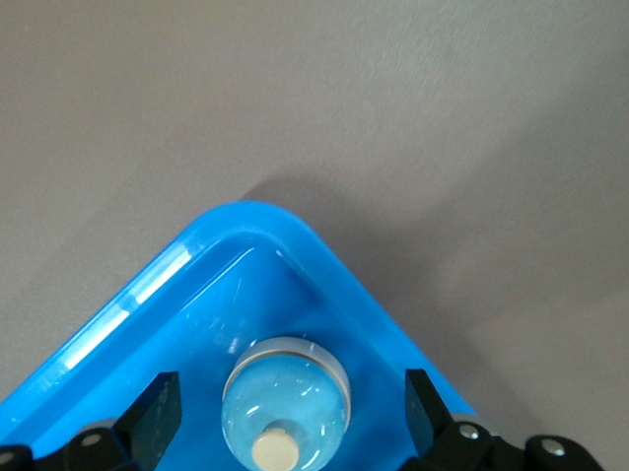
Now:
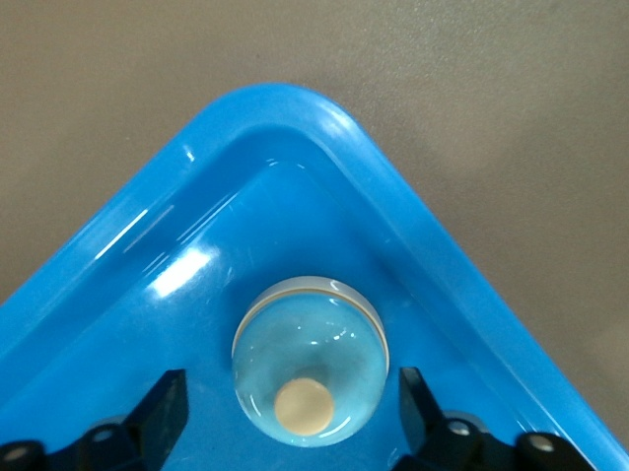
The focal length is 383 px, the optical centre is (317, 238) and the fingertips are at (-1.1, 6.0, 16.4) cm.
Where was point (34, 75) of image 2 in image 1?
[62, 176]
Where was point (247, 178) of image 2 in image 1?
[233, 260]
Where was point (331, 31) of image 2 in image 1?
[299, 141]
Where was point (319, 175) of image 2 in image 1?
[290, 259]
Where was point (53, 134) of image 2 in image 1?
[77, 221]
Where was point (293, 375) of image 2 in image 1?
[268, 426]
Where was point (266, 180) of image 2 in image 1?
[248, 262]
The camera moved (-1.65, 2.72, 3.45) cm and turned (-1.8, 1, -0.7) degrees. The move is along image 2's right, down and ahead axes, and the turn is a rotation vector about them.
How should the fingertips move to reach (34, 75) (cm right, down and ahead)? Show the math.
In image 1: (62, 176)
Lens distortion: small
With the camera's turn undone = (62, 176) rotated by (1.8, -1, 0.7) degrees = (52, 160)
Parallax in y = 160 − 75 = 85 px
Pixels from centre = 160 − 238 = -78 px
Depth = (focal length × move down − pixels from centre × move ahead) ÷ parallax = (383 × 2.72 − (-78) × 3.45) ÷ 85 = (1041.76 − (-269.1)) ÷ 85 = 1310.86 ÷ 85 = 15.4 cm
Right of the camera ≈ -11.6 cm
Down from the camera ≈ -6.6 cm
From the fingertips = (right, down, depth) − fingertips = (-11.6, -6.6, 15.4) − (-1.1, 6.0, 16.4) = (-10.5, -12.6, -1.0) cm
Would closing now pinch that exact spot? no
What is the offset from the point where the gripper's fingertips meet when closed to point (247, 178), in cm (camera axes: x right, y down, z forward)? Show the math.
In image 1: (233, 260)
Lens distortion: small
With the camera's turn undone = (233, 260) rotated by (1.8, -1, 0.7) degrees = (226, 247)
Parallax in y = 247 − 178 = 69 px
Pixels from centre = 247 − 238 = 9 px
Depth = (focal length × move down − pixels from centre × move ahead) ÷ parallax = (383 × 2.72 − 9 × 3.45) ÷ 69 = (1041.76 − 31.05) ÷ 69 = 1010.71 ÷ 69 = 14.6 cm
Right of the camera = (x − centre x) × depth ÷ focal length = (247 − 317) × 14.6 ÷ 383 = -2.7 cm
Down from the camera = (y − centre y) × depth ÷ focal length = (178 − 238) × 14.6 ÷ 383 = -2.3 cm
From the fingertips = (right, down, depth) − fingertips = (-2.7, -2.3, 14.6) − (-1.1, 6.0, 16.4) = (-1.6, -8.3, -1.8) cm
Would closing now pinch that exact spot? no
